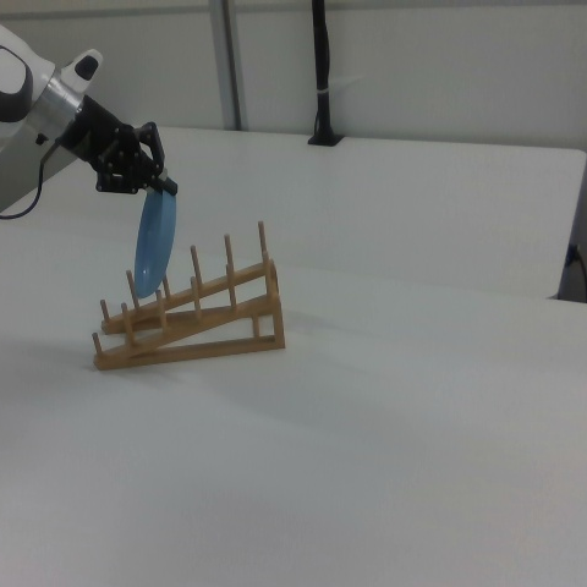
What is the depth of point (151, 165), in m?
1.038
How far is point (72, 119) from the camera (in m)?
0.957
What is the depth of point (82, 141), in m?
0.967
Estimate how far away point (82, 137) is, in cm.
96.4
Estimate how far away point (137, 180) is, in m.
1.039
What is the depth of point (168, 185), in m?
1.050
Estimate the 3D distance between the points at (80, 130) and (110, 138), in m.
0.049
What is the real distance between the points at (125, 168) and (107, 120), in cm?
7.5
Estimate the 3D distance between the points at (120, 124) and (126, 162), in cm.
5.4
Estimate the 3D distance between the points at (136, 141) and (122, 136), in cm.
2.0
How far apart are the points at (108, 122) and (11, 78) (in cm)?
15.5
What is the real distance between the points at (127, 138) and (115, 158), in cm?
3.6
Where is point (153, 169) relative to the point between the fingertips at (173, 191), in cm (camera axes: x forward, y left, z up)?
-3.6, 2.5, 2.6
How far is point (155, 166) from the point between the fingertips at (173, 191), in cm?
5.6
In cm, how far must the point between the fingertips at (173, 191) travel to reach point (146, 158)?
6.5
